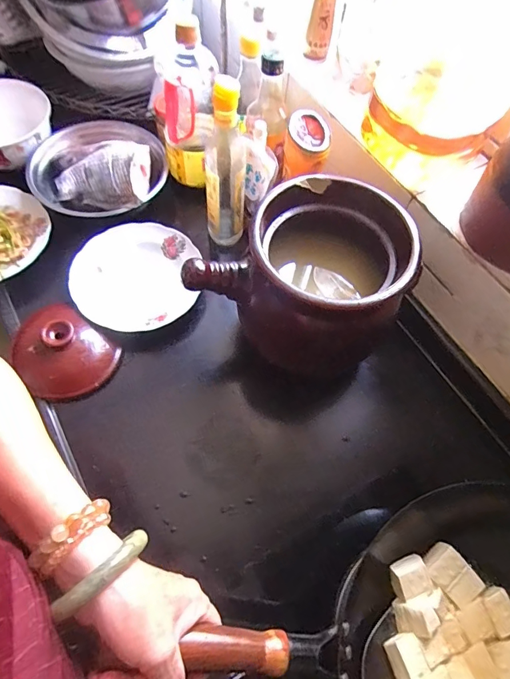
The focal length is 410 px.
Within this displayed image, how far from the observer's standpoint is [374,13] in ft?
1.771

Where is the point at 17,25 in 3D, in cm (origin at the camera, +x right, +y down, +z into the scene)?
(-43.7, -57.9, 76.1)

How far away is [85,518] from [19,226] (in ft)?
1.892

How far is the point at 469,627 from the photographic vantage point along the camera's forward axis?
0.418 meters

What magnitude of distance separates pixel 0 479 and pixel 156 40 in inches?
28.89

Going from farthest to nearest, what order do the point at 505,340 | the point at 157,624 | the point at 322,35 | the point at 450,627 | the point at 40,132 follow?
the point at 40,132, the point at 322,35, the point at 505,340, the point at 450,627, the point at 157,624

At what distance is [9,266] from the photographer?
2.132 feet

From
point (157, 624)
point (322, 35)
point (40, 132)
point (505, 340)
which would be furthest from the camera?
point (40, 132)

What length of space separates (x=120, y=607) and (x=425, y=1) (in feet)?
2.374

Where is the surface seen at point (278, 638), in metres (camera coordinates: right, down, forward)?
(0.019, 0.247, 0.340)

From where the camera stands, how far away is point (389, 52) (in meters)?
0.568

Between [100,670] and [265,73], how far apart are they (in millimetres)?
671

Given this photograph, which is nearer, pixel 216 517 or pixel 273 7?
pixel 216 517

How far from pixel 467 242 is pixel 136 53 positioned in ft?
2.071

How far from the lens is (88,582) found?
0.275 meters

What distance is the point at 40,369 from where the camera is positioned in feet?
1.827

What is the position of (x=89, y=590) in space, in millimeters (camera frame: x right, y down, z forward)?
(-110, 168, 275)

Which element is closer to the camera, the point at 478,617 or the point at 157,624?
the point at 157,624

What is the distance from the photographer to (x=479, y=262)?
51.6 cm

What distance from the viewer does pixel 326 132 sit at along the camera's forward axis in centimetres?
53.0

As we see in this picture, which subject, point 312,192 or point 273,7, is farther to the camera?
point 273,7

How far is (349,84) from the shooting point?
0.631 meters

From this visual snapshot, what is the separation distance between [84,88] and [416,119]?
629mm
